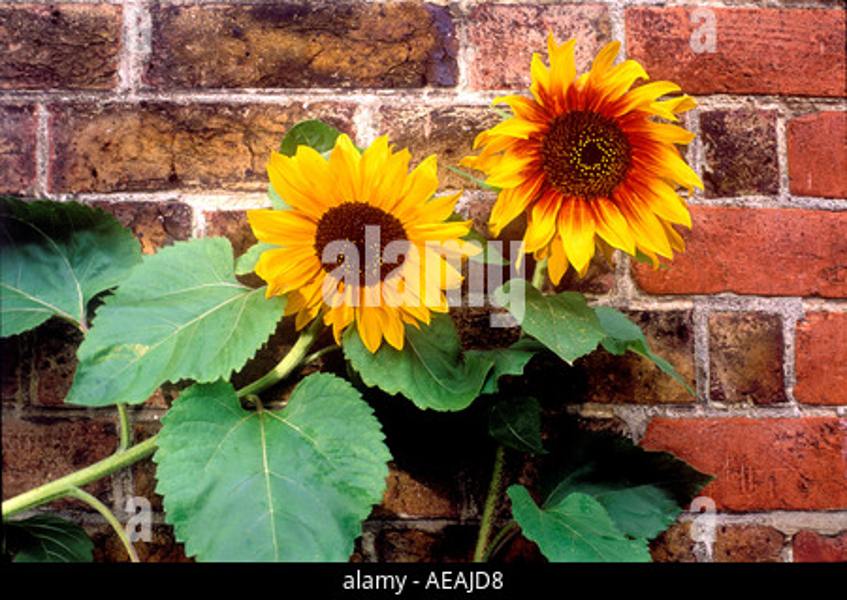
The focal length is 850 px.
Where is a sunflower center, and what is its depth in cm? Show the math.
Pixel: (360, 241)
Edges: (319, 224), (401, 258)
Size in the image = √((401 − 319)² + (258 − 224)²) = 89 px
True size ≈ 5.9 cm
Distance from the camera = focal length × true size ÷ size in the image = 850 × 5.9 ÷ 89 = 56.3 cm
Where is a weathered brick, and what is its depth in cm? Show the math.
Pixel: (172, 143)
Edges: (51, 158), (349, 128)
Size in the image = √((349 − 51)² + (158 − 128)²) = 300 px
True size ≈ 23.2 cm
Distance from the camera = focal length × true size ÷ size in the image = 850 × 23.2 ÷ 300 = 65.7 cm
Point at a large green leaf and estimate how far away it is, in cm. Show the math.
Pixel: (271, 473)
Edges: (159, 480), (386, 465)
Size in the image = √((386 − 159)² + (480 − 465)²) = 227 px
True size ≈ 14.3 cm
Distance from the camera = focal length × true size ÷ size in the image = 850 × 14.3 ÷ 227 = 53.5 cm
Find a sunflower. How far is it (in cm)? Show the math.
Pixel: (590, 162)
Edges: (548, 38), (633, 254)
Size in the image = √((633 − 548)² + (254 − 38)²) = 232 px
True size ≈ 15.7 cm
Distance from the camera = focal length × true size ÷ size in the image = 850 × 15.7 ÷ 232 = 57.5 cm
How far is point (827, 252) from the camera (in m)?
0.671
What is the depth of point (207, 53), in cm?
65.9
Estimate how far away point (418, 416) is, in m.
0.646
